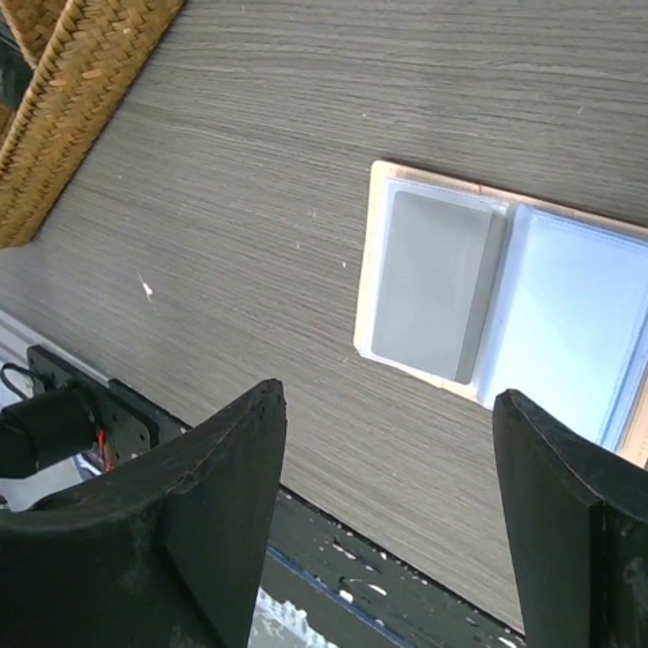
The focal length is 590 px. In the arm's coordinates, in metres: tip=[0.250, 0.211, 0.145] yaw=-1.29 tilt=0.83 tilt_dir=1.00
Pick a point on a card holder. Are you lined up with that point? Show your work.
Card holder: pixel (593, 351)
Spot straight below the gripper: (565, 298)
Error right in the picture ≈ 0.014 m
Error up in the picture ≈ -0.021 m
Picture right, in the arm's axes = (cos(yaw), sin(yaw)) = (cos(-1.29), sin(-1.29)) = (0.277, -0.961)
Picture up, in the arm's axes = (-sin(yaw), cos(yaw)) = (0.961, 0.277)
Move = error right × picture right + error up × picture up = 0.014 × (0.277, -0.961) + (-0.021) × (0.961, 0.277) = (-0.016, -0.019) m
New position = tip + move = (0.250, 0.211) + (-0.016, -0.019) = (0.234, 0.192) m
Distance to move = √((-0.016)² + (-0.019)²) = 0.025 m
Lined up (within 0.02 m)? 0.025 ≥ 0.02, so no
